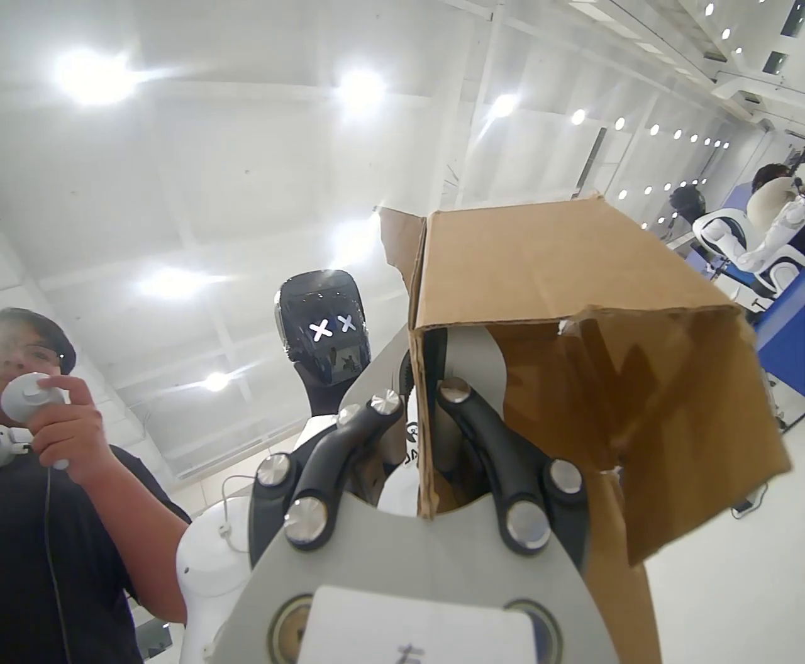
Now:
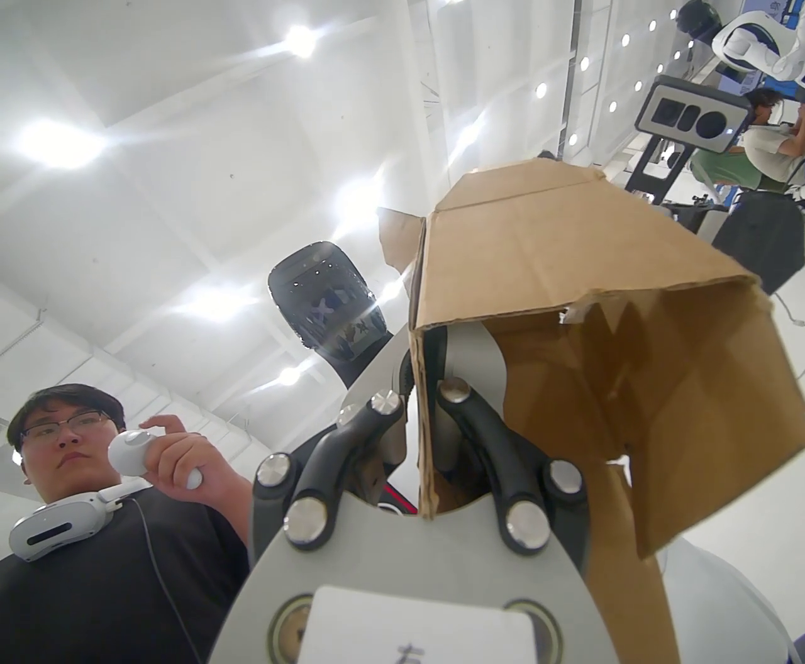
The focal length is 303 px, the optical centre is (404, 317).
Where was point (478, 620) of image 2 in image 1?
on the gripper
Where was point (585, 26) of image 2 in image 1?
[588, 174]
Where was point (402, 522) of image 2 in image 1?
on the gripper
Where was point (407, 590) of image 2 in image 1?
on the gripper
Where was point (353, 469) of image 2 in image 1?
on the gripper
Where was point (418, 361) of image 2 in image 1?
on the gripper
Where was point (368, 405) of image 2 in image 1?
on the gripper
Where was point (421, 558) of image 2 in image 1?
on the gripper
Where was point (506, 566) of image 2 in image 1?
on the gripper
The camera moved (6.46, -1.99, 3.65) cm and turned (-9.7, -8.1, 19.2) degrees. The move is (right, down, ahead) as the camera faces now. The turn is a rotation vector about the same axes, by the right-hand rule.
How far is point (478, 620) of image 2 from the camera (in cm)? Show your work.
Match in image 1: it moves with the camera, so can't triangulate
Estimated depth ≈ 4.5 cm
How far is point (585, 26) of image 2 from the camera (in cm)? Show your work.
Match in image 1: (588, 174)
Lens distortion: too large to triangulate
Estimated depth ≈ 405.8 cm
